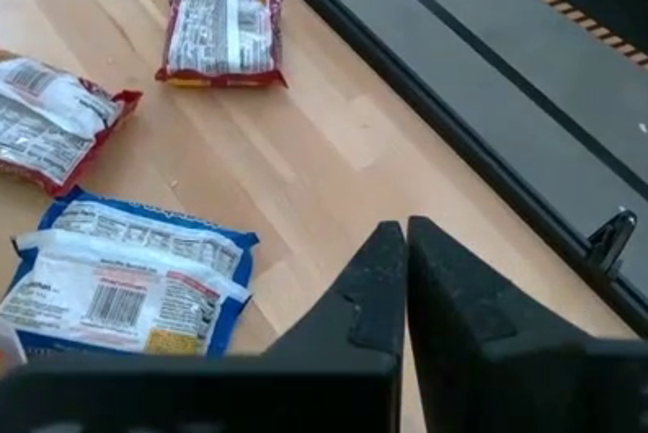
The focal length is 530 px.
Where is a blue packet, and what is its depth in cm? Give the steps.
Position in the image: (128, 223)
Edges: (50, 205), (252, 260)
Apparent span = sqrt((252 - 50)**2 + (260 - 205)**2) = 209 px
Physical span ~ 14.3 cm
Distance = focal length * physical span / apparent span = 530 * 14.3 / 209 = 36.3 cm
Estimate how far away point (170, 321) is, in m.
0.327
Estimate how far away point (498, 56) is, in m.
2.066
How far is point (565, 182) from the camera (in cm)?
174.7
